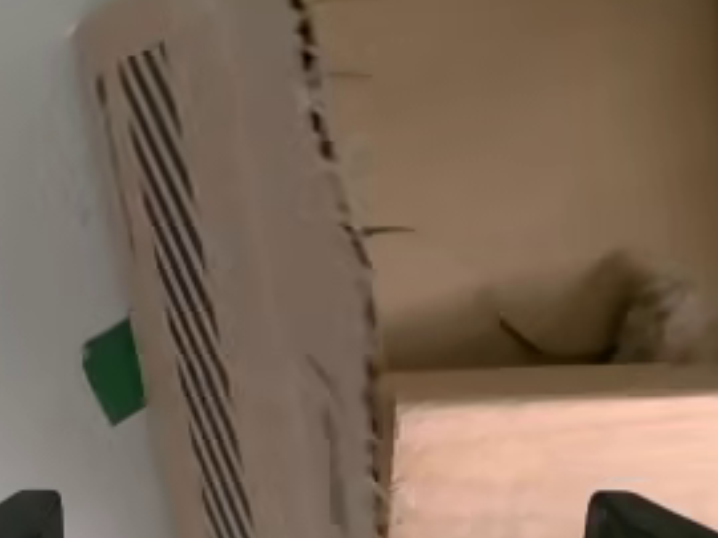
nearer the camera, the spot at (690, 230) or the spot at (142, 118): The spot at (142, 118)
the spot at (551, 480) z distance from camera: 29.8 cm
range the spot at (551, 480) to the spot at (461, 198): 9.3 cm
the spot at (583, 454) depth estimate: 29.9 cm
